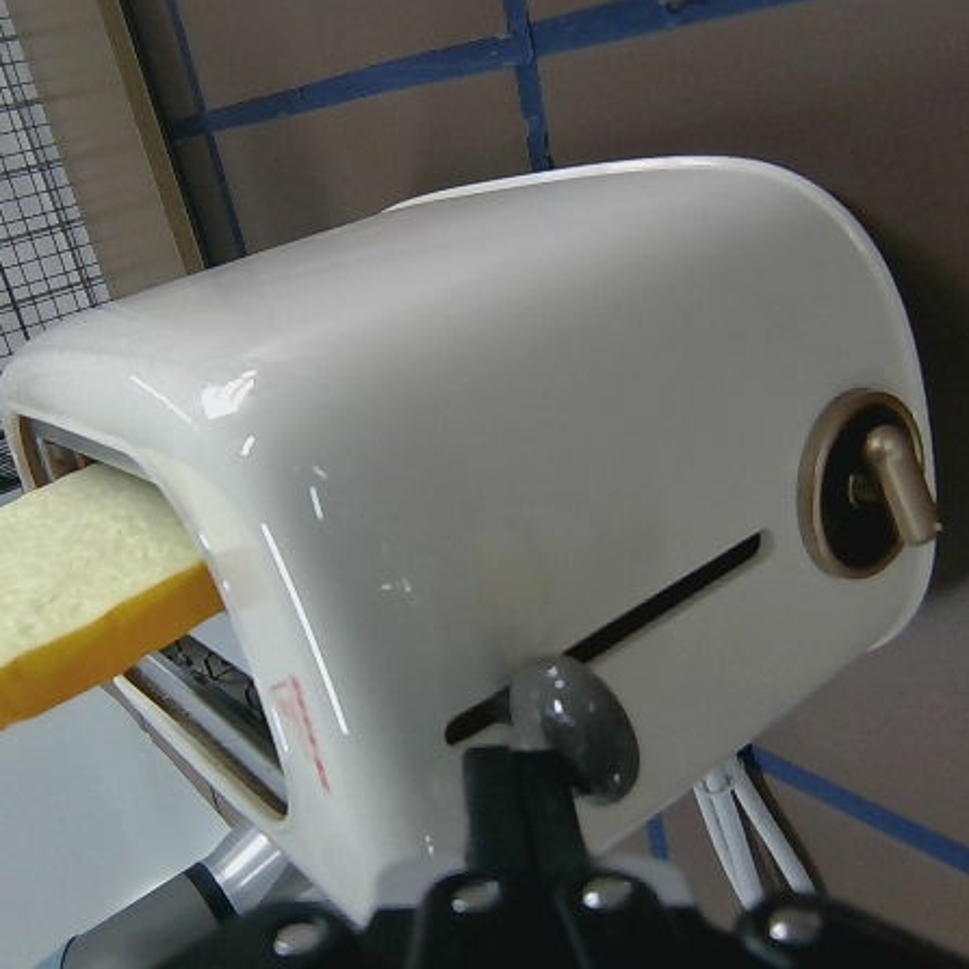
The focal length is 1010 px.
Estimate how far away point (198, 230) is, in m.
0.545
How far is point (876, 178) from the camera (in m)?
0.229
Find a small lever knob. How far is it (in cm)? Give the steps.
Location: (889, 449)
Edges: (878, 428), (929, 541)
Span in pixels = sqrt((929 - 878)^2 + (541 - 428)^2) = 124 px
True span: about 2.5 cm
Distance = focal length * true span / span in pixels = 1010 * 2.5 / 124 = 20.4 cm
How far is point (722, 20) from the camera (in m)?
0.246
